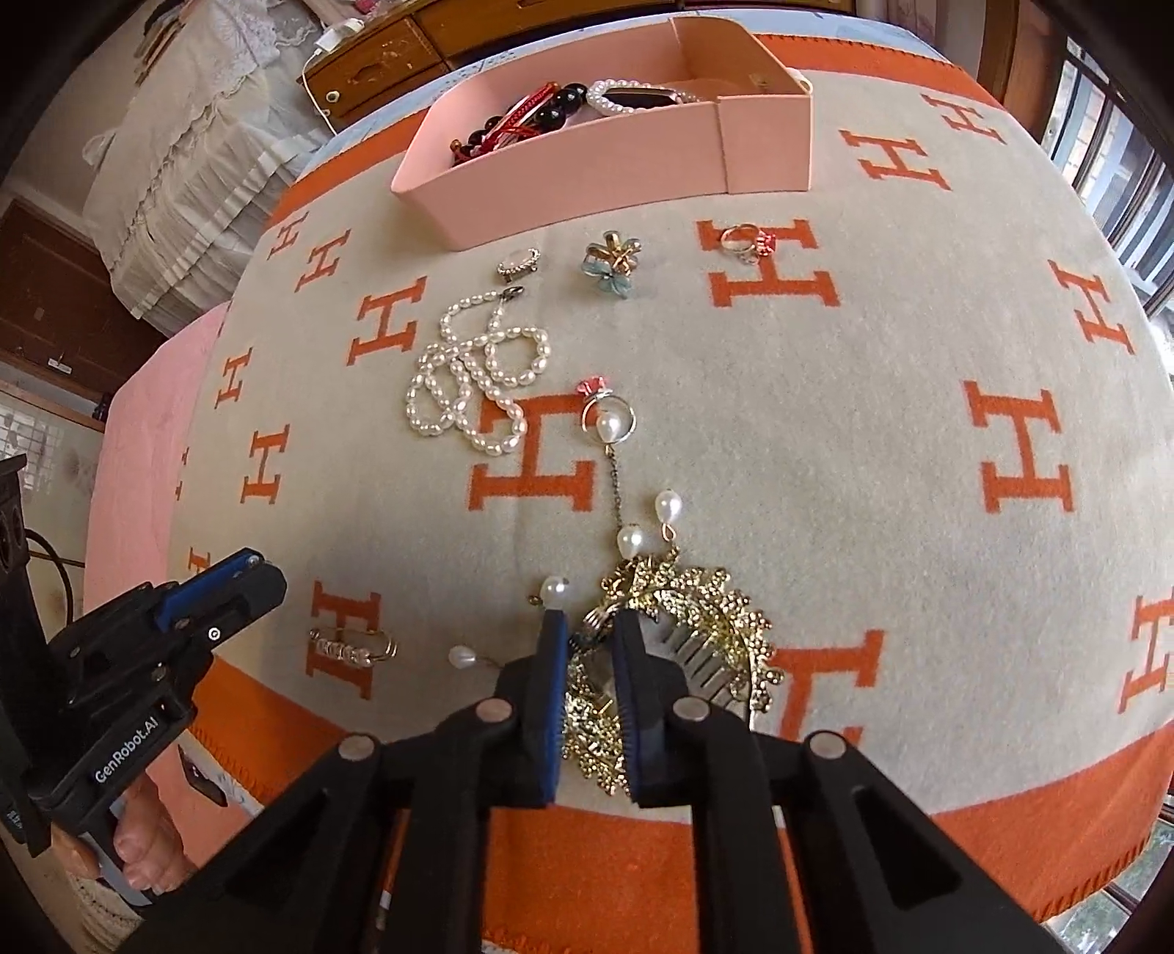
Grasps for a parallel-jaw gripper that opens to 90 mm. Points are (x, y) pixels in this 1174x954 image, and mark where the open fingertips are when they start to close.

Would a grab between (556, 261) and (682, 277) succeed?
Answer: Yes

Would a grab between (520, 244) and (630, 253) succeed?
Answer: No

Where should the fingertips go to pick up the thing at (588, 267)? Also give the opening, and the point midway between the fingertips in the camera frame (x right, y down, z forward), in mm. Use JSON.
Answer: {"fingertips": [[561, 288], [671, 248]], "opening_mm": 45, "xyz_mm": [10, -89, 150]}

